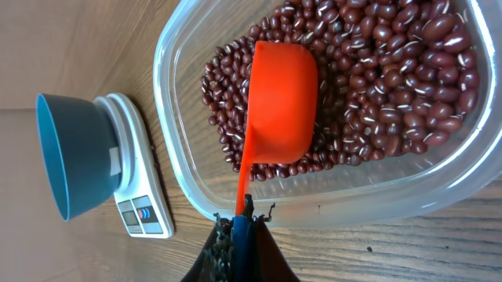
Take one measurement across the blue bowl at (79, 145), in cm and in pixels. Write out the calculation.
Actual span ≈ 13.9 cm
Opposite edges: (68, 97), (92, 208)
Span in the image = sqrt((92 - 68)^2 + (208 - 97)^2) = 114 px
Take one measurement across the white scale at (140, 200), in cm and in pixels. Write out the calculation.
Actual span ≈ 21.4 cm
Opposite edges: (109, 94), (151, 237)
Span in the image = sqrt((151 - 109)^2 + (237 - 94)^2) = 149 px
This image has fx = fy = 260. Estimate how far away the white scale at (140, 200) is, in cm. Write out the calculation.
Distance from the camera = focal length * actual span / span in the image = 260 * 21.4 / 149 = 37.3 cm
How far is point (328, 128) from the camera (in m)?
0.134
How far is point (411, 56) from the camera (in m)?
0.095
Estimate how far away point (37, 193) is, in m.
0.914
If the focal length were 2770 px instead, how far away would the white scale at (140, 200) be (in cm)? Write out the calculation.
Distance from the camera = focal length * actual span / span in the image = 2770 * 21.4 / 149 = 397.8 cm
